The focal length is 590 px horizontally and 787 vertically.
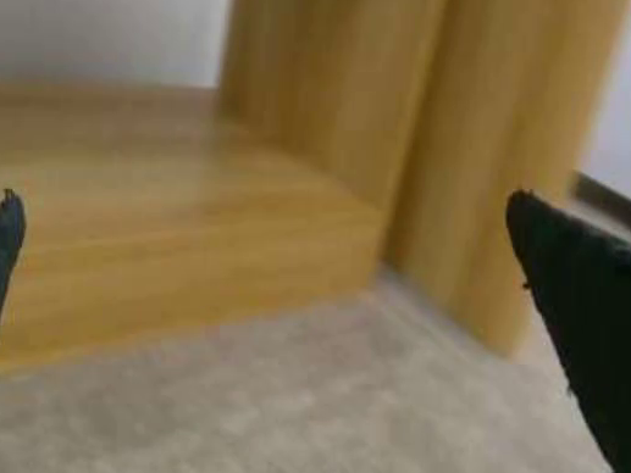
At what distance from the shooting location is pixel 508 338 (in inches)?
30.32

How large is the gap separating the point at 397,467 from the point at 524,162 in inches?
12.89

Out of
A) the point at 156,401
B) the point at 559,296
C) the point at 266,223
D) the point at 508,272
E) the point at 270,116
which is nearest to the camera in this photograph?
the point at 559,296

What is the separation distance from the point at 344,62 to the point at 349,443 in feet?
1.273

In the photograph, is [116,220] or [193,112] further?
[193,112]

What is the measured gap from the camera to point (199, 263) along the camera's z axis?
0.588 meters

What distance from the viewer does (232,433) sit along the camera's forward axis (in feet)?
1.690

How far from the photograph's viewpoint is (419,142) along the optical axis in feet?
2.674

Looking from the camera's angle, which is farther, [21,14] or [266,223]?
[21,14]

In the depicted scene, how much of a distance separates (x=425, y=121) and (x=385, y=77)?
0.299 feet

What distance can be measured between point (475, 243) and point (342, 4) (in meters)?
0.286

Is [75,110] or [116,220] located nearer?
[116,220]

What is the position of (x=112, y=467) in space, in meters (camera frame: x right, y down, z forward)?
(-0.156, 0.135, 0.442)

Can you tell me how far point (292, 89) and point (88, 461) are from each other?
0.527 m

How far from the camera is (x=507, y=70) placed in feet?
2.398

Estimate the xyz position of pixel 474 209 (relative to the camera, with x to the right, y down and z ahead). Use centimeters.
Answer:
(19.4, -2.7, 77.3)

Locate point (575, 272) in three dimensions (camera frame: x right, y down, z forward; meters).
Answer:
(0.045, 0.005, 0.113)

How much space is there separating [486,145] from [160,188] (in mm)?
397

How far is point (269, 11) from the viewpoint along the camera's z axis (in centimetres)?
87.5

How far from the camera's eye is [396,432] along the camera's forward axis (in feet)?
1.943

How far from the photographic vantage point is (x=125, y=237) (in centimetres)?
52.5

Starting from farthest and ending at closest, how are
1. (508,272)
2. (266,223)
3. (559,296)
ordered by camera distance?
(508,272)
(266,223)
(559,296)

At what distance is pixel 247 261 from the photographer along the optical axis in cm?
63.4
